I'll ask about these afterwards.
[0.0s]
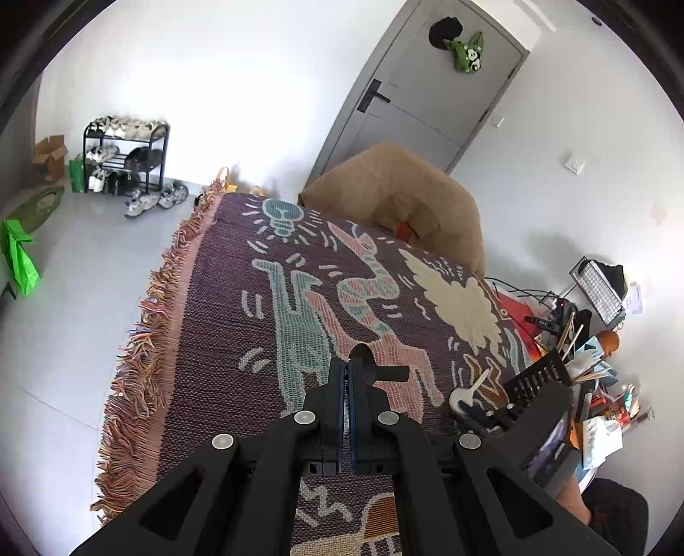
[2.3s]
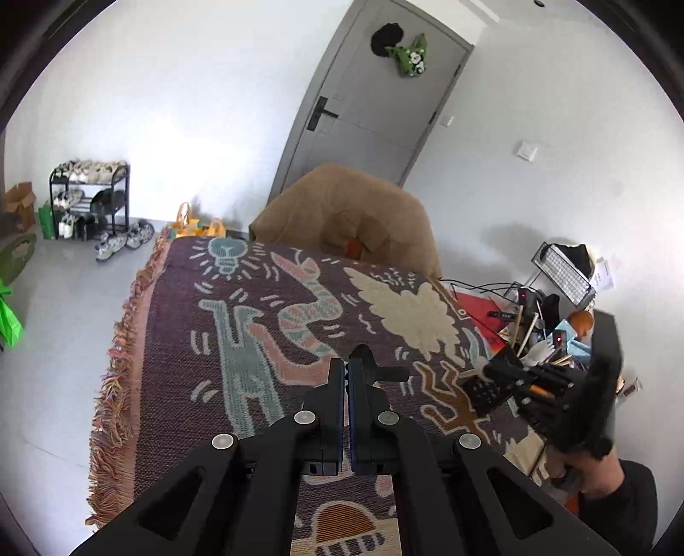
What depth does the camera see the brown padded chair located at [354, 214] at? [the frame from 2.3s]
About 74.9 centimetres
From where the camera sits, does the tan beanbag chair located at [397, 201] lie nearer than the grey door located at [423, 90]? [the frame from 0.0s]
Yes
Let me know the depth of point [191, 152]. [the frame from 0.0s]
About 131.4 centimetres
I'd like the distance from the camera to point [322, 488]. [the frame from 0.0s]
About 18.8 centimetres
